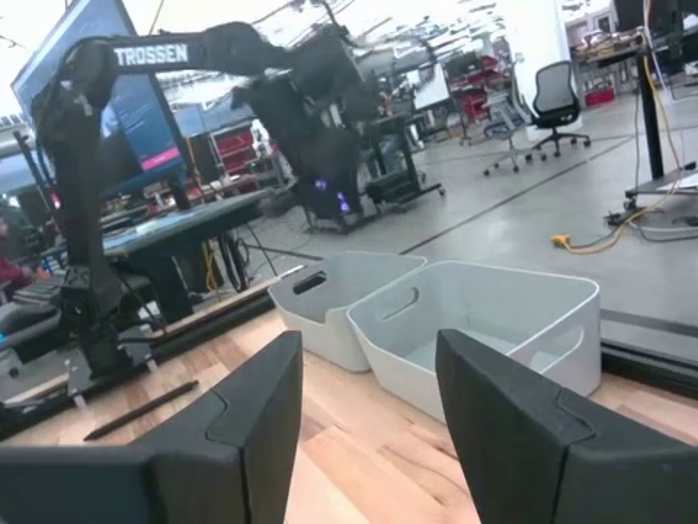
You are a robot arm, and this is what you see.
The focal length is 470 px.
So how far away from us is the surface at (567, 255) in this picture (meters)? 2.88
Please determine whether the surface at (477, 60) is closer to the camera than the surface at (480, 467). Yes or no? no
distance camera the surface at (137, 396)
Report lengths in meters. 0.62
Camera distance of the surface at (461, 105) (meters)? 5.51
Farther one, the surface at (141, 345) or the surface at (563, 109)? surface at (563, 109)
